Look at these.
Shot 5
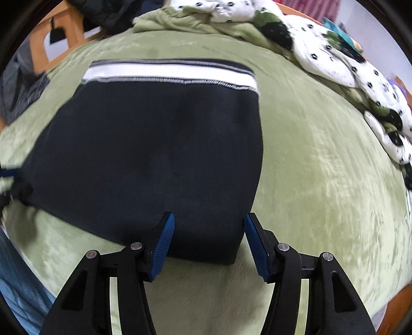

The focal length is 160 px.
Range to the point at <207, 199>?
12.4cm.

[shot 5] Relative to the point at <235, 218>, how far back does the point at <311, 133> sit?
11.6cm.

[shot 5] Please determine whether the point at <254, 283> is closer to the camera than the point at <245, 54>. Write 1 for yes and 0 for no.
1

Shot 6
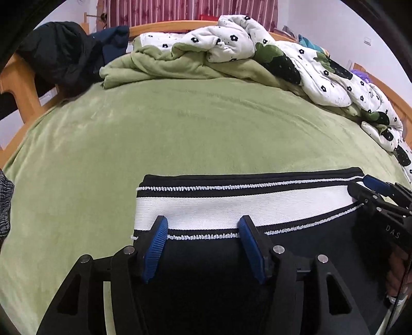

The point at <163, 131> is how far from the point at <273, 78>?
47.1cm.

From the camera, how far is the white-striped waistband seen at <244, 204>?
12.7cm.

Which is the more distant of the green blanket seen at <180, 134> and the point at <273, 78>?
The point at <273, 78>.

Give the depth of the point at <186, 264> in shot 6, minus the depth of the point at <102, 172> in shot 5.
-2.2cm.

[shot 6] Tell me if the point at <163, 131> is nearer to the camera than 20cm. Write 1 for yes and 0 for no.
0

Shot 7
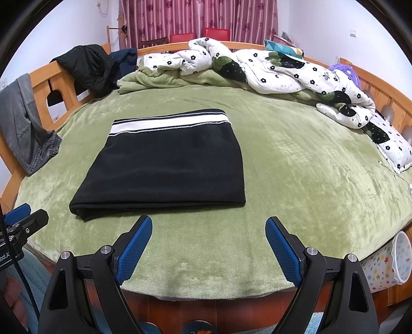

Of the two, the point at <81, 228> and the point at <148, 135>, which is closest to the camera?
The point at <81, 228>.

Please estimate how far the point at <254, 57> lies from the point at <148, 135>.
74.9cm.

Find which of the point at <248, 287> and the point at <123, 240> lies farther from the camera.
The point at <248, 287>.

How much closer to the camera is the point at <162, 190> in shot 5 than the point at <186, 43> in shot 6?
23.7cm.

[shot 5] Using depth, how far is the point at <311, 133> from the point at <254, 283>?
25.8cm.

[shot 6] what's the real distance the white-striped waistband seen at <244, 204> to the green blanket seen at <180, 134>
16.5cm.

